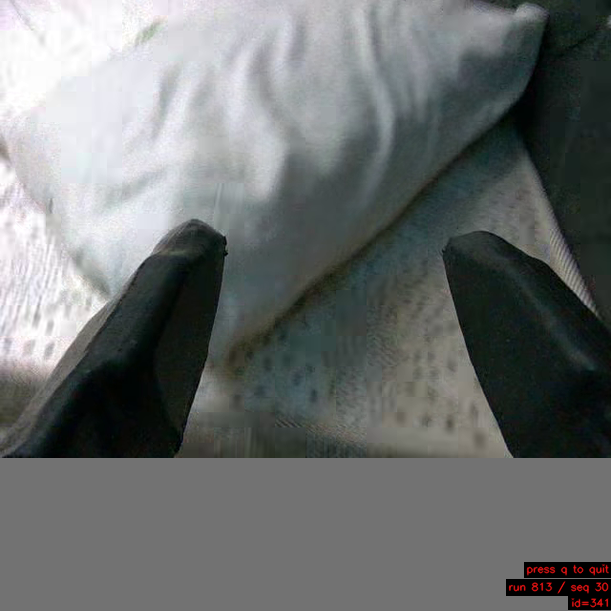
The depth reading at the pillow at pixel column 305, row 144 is 0.257 m.
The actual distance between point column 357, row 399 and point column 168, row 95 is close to 0.264 m.
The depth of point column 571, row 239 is 0.386 m.
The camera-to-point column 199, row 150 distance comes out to 0.239 m.
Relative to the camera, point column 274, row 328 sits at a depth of 0.327 m.
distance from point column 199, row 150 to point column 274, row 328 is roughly 0.165 m
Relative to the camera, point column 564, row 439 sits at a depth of 0.062 m.
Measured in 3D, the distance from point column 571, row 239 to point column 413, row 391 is 0.234 m.
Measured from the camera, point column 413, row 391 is 0.295 m away.
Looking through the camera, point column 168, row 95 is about 0.275 m away.
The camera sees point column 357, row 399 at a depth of 0.291 m.
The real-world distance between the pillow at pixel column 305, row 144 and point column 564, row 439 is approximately 0.219 m.
